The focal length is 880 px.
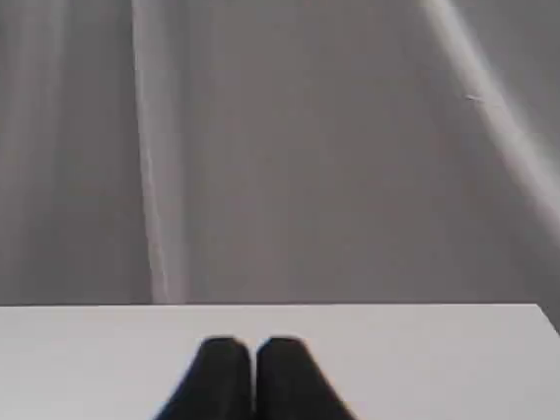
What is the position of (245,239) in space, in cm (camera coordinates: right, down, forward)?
(-3.6, 3.0, 91.8)

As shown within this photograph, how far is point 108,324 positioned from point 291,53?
335mm

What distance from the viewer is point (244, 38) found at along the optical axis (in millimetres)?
856

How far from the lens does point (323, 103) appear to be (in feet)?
2.89

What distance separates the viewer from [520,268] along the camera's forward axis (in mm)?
939

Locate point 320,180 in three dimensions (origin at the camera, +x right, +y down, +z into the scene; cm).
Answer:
(4.2, -3.0, 90.5)

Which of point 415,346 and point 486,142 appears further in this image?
point 486,142

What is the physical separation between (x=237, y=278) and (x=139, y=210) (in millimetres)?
127

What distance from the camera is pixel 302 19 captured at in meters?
0.85

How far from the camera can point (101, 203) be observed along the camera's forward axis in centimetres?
89.2

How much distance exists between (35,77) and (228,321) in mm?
326

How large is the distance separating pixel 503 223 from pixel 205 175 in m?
0.31

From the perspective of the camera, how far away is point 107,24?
2.755 ft

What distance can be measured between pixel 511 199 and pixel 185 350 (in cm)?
41.9

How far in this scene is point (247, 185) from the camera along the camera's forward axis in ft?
2.96

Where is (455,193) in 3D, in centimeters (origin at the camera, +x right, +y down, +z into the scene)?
(18.0, -1.7, 91.8)

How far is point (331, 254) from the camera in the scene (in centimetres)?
93.1

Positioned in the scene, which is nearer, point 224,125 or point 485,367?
point 485,367

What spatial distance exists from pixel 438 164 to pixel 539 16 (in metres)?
0.17

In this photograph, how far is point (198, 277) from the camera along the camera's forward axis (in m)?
0.93

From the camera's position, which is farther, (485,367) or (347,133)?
(347,133)
